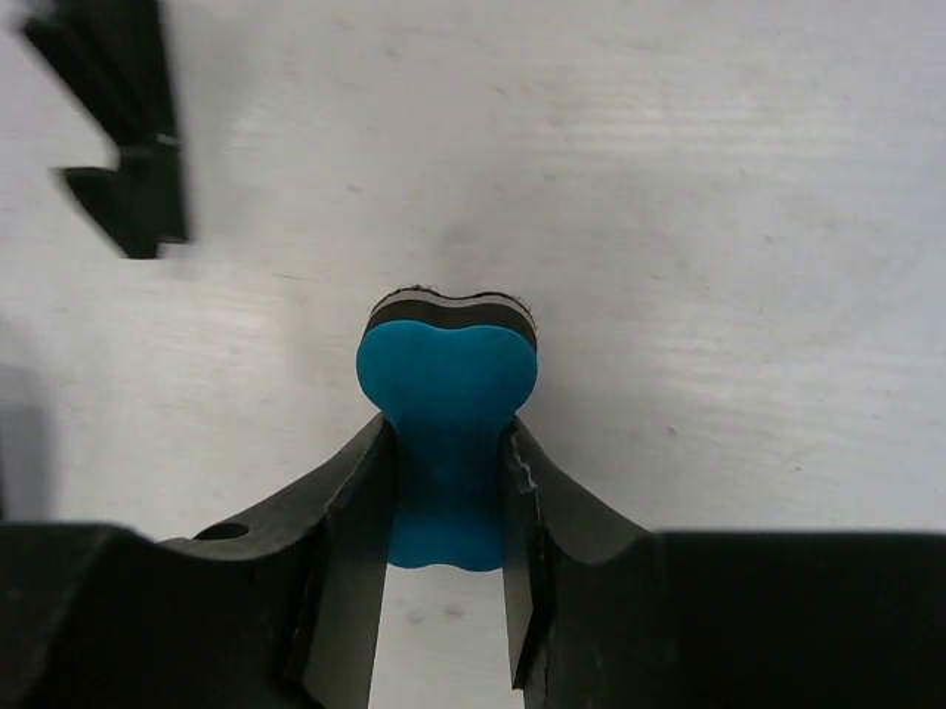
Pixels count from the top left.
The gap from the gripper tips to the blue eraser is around 0.033 meters.
